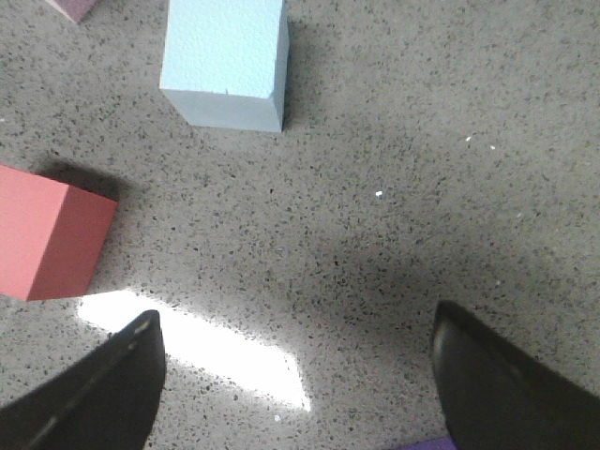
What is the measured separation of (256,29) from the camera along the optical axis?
0.776 ft

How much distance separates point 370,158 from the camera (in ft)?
0.957

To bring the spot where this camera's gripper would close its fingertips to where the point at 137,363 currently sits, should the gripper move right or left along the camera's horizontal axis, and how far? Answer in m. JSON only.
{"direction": "left", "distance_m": 0.035}

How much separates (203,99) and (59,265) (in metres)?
0.118

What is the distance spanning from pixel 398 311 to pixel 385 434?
7.1cm

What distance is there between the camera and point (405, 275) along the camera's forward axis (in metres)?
0.282

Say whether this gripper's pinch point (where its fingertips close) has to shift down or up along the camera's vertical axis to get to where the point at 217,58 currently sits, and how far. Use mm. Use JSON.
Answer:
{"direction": "up", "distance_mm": 111}

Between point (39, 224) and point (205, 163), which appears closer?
point (39, 224)

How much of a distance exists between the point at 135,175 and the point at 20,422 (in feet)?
0.796

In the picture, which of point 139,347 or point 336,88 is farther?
point 336,88

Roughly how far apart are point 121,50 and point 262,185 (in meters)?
0.130

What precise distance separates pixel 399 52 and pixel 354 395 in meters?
0.216

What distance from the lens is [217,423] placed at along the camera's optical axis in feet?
0.901

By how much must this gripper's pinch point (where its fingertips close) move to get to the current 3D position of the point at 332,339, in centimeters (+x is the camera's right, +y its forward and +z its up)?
(1.8, 16.2, -4.4)

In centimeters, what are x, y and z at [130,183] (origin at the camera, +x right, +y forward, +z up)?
(-10.5, 29.4, 2.0)

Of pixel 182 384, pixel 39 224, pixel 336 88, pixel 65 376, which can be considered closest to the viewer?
pixel 65 376

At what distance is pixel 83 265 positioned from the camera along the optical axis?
273mm

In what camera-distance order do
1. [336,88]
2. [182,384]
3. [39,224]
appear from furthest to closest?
[336,88]
[182,384]
[39,224]

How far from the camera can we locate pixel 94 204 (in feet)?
0.872

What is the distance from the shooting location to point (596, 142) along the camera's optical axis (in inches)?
11.37

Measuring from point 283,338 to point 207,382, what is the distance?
5.2 centimetres

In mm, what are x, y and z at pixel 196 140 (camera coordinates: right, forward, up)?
(-64, 296, 47)

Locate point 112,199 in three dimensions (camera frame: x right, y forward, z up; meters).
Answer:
(-0.116, 0.293, 0.010)

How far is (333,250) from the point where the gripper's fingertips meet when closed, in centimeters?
17.0

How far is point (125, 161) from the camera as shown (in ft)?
0.971

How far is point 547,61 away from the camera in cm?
29.6

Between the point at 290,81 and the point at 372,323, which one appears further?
the point at 290,81
